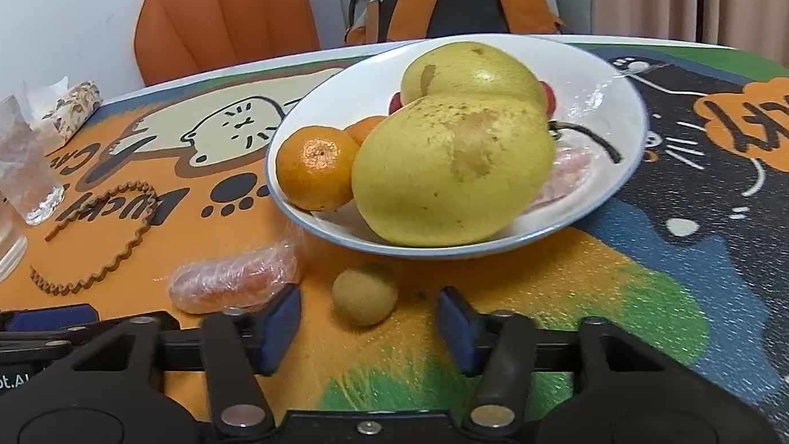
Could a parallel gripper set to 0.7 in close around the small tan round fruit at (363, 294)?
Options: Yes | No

No

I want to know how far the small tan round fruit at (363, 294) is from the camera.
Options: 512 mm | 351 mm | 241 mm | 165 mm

165 mm

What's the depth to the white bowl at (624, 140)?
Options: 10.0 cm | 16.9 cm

16.9 cm

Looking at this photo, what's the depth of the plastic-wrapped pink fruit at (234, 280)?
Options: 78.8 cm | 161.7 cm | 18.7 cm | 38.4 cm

18.7 cm

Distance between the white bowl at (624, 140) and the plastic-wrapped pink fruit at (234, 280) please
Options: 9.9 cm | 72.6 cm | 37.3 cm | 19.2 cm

19.2 cm

